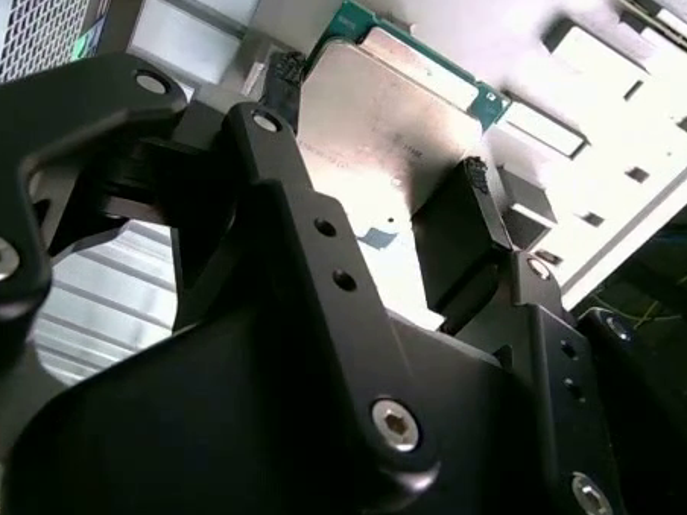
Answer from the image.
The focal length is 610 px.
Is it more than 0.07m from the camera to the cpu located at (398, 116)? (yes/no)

Yes.

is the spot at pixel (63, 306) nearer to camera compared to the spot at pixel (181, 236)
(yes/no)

No.

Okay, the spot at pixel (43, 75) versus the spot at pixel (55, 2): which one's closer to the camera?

The spot at pixel (43, 75).

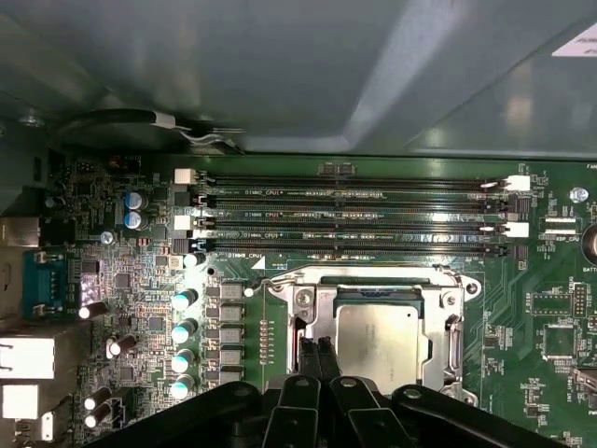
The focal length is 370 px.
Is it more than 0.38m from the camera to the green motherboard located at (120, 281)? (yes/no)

No.

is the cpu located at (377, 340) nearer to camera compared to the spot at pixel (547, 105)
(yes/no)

No.

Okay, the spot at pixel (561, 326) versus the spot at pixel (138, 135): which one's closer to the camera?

The spot at pixel (138, 135).

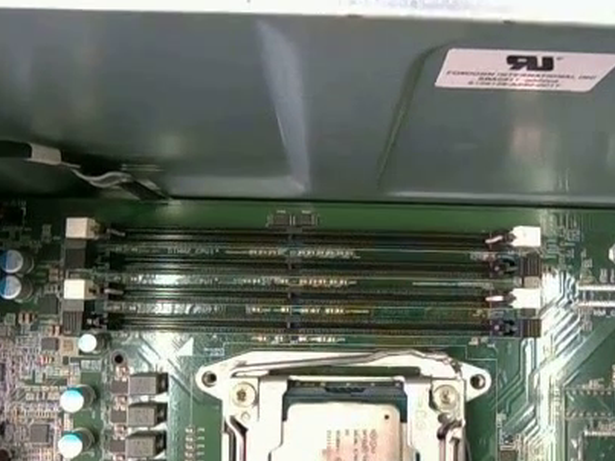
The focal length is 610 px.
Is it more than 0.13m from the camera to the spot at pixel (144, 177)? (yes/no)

Yes.

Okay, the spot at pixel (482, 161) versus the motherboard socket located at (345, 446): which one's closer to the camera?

The spot at pixel (482, 161).

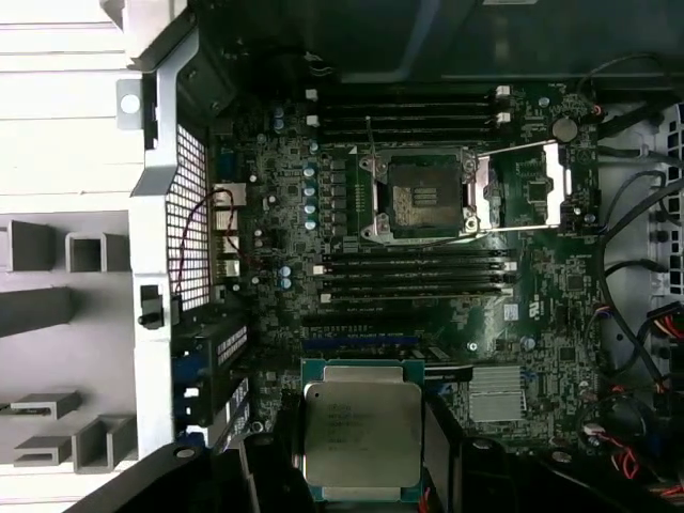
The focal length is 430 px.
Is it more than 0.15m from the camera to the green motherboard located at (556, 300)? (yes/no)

Yes.

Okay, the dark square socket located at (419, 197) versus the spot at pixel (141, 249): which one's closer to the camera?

The spot at pixel (141, 249).

